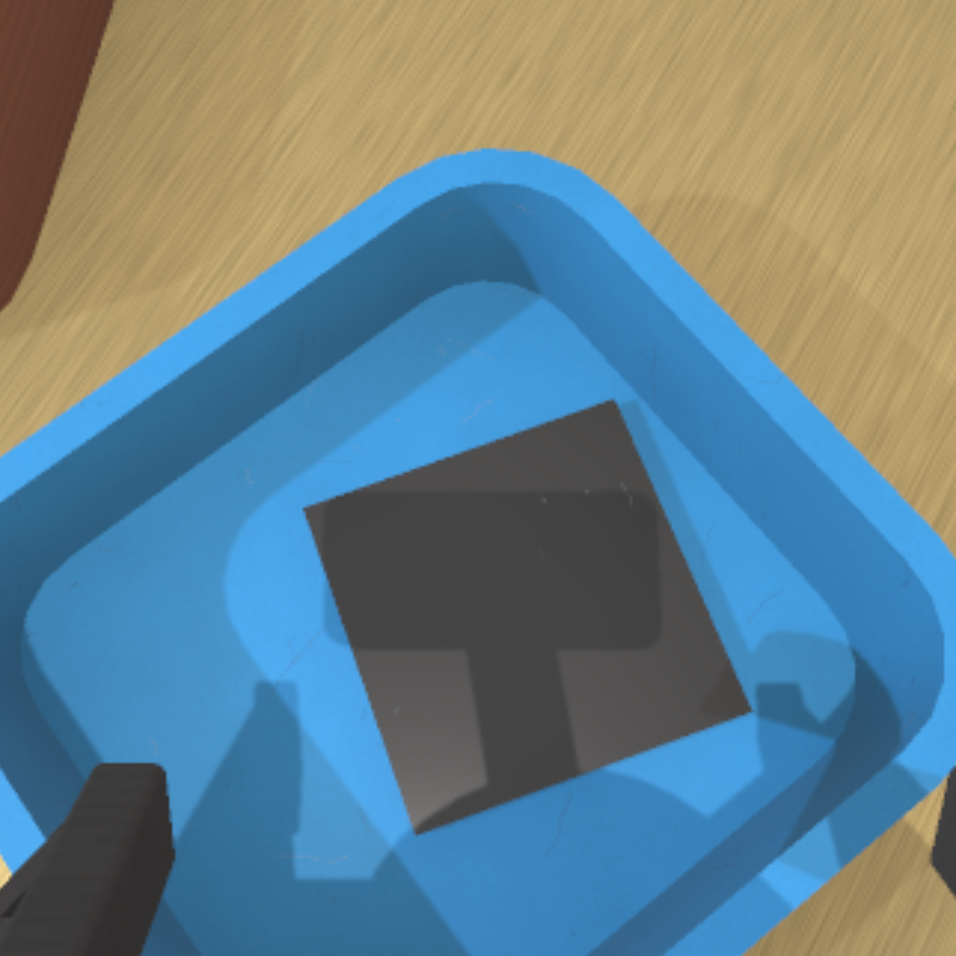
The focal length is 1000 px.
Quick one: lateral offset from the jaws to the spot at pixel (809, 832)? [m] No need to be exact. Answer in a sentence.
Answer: Lining my fingers up with the spot at pixel (809, 832) takes a sideways move of 0.04 metres right.
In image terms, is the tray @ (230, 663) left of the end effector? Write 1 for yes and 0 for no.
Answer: 1
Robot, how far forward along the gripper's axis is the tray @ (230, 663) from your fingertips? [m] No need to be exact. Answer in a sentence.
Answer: The tray @ (230, 663) lies ahead of the gripper tips, along the gripper axis, by 0.07 metres.
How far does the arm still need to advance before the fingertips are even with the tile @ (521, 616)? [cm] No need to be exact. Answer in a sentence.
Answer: Depth-wise, along the approach, the tile @ (521, 616) lies in front of the fingers by 7 centimetres.
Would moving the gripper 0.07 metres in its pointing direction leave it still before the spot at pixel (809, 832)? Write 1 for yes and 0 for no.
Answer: 0
